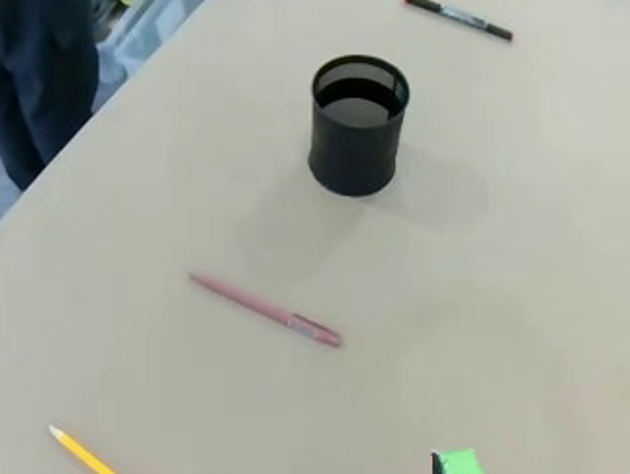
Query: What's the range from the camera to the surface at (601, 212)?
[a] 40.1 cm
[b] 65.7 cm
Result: b
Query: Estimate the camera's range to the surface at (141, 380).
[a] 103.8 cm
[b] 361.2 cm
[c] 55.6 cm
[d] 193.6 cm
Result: c
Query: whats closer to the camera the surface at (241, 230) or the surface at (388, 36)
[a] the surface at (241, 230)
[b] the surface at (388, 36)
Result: a
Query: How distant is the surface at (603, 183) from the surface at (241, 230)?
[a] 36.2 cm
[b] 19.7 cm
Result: a
